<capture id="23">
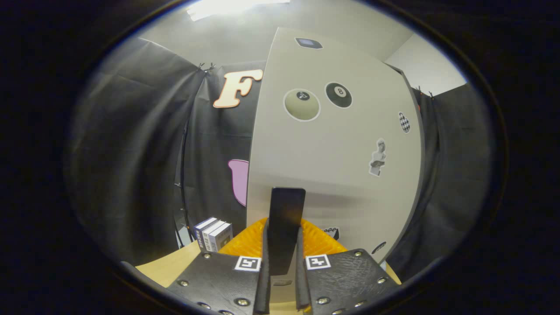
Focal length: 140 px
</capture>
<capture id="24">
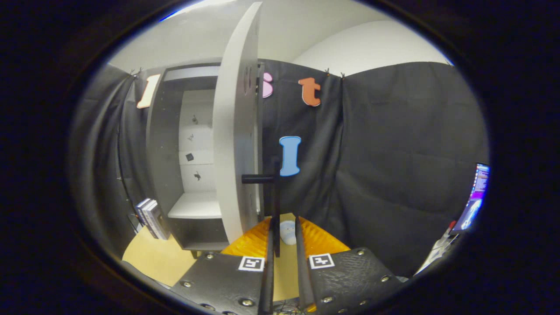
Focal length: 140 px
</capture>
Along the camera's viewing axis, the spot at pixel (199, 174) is 62.7 cm out.
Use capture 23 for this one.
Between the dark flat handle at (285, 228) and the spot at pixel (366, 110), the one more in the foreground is the dark flat handle at (285, 228).
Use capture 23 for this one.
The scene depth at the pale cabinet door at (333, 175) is 16.2 cm.
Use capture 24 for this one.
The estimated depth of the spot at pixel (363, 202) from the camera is 89.3 cm.
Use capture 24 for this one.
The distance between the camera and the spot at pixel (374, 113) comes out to 77.2 cm.
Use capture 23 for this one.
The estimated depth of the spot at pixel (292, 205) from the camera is 12.2 cm.
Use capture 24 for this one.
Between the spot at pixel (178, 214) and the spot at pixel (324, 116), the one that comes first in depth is the spot at pixel (178, 214).
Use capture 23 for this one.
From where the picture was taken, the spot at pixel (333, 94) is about 16.1 cm away.
